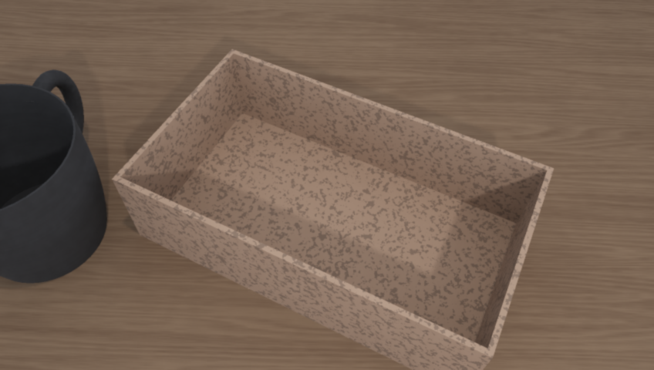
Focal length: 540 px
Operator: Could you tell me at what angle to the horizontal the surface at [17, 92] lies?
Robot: about 90°
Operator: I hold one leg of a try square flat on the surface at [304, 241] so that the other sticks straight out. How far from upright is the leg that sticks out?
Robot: about 0°
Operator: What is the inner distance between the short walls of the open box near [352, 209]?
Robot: about 202 millimetres
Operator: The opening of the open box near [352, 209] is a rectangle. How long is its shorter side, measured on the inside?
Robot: about 112 millimetres
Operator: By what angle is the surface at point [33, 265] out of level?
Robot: about 82°
